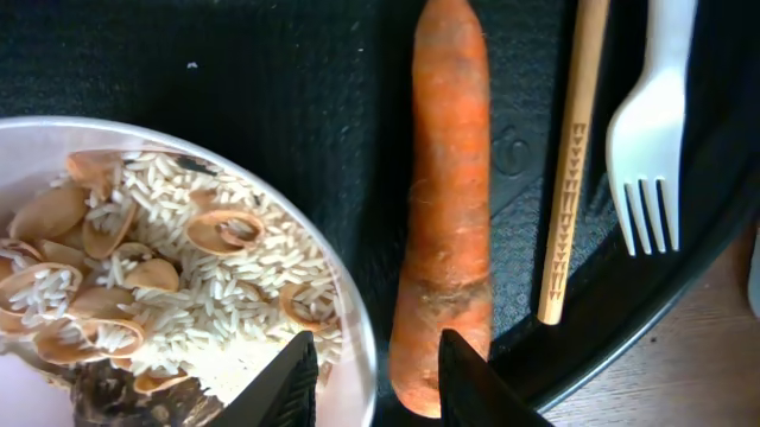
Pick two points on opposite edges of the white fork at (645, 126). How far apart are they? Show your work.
Real size ≈ 2.3 cm
Endpoints: (609, 124), (683, 129)
Apparent size = √((683 − 609)² + (129 − 124)²) = 74 px
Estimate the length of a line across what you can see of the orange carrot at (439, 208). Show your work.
Real size ≈ 2.3 cm
Endpoints: (410, 206), (490, 212)
Apparent size = √((490 − 410)² + (212 − 206)²) = 80 px
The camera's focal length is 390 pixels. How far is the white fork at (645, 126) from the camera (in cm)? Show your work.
Distance = focal length × real size / apparent size = 390 × 2.3 / 74 = 12.1 cm
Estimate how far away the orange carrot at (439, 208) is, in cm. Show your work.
Distance = focal length × real size / apparent size = 390 × 2.3 / 80 = 11.2 cm
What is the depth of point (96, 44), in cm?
10.8
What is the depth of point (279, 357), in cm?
7.8
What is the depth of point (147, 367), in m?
0.097
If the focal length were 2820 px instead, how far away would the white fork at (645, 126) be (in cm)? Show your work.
Distance = focal length × real size / apparent size = 2820 × 2.3 / 74 = 87.6 cm
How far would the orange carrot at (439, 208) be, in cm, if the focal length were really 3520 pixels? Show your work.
Distance = focal length × real size / apparent size = 3520 × 2.3 / 80 = 101.2 cm
